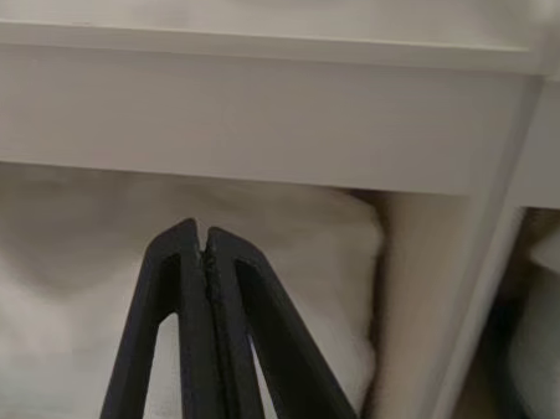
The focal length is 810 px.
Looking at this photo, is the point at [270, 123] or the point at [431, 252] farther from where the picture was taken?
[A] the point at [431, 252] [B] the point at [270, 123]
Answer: [A]
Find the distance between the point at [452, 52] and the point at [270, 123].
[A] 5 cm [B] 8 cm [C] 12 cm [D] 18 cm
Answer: [C]
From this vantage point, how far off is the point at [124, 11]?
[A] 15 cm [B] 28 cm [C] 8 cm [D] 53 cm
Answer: [D]
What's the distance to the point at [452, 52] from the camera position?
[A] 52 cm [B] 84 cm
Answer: [A]
